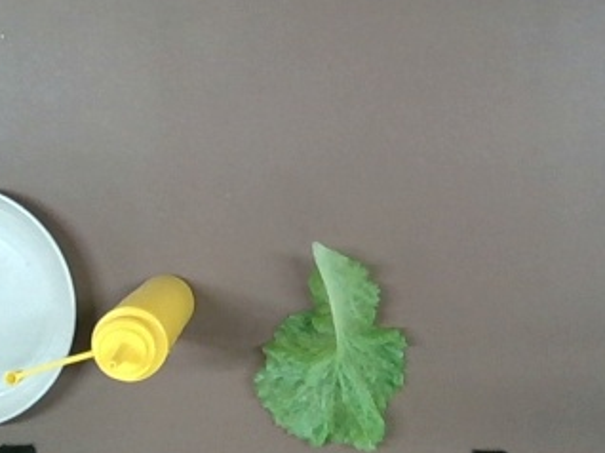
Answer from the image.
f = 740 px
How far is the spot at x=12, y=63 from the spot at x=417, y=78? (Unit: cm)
Roughly 32.6cm in a straight line.
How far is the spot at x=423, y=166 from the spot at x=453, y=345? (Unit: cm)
Roughly 14.5cm in a straight line.
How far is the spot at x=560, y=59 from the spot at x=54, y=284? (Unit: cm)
Roughly 43.9cm in a straight line.
